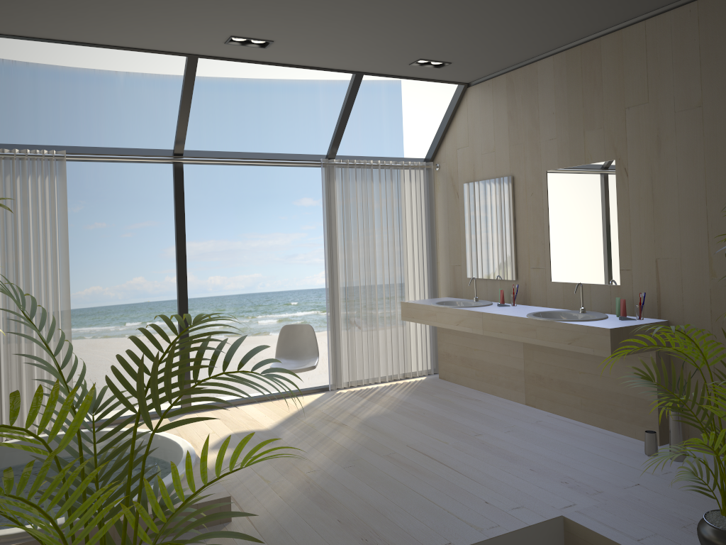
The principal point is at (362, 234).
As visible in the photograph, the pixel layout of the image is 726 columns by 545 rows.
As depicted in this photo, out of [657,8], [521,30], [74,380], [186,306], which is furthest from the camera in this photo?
[74,380]

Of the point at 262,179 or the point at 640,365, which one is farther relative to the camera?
the point at 262,179

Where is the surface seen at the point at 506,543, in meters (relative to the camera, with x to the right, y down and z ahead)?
(0.65, 1.40, 2.84)

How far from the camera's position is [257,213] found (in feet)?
51.5

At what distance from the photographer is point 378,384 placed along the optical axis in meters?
5.91

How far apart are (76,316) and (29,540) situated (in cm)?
1248

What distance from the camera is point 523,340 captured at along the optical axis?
441 cm

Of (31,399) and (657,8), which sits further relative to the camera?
(31,399)

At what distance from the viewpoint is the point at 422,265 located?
6078mm

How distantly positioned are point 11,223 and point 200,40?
191 centimetres

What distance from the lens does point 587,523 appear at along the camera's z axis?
292 centimetres

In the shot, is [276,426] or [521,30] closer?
[521,30]

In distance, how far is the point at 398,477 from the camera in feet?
11.7

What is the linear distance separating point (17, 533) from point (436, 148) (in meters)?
4.63

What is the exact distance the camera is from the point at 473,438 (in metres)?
4.22

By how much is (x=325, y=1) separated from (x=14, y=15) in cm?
184

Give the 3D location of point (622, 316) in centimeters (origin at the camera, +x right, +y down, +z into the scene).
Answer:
(170, 53, 412)

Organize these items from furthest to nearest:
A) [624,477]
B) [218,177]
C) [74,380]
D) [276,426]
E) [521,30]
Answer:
1. [218,177]
2. [74,380]
3. [276,426]
4. [521,30]
5. [624,477]

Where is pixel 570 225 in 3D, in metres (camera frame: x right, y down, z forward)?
(1.56, -0.07, 4.71)

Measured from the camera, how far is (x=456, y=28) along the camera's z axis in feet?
13.8

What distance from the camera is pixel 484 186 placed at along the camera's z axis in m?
5.54

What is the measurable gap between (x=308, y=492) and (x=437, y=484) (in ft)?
2.32

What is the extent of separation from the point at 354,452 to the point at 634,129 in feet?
9.21
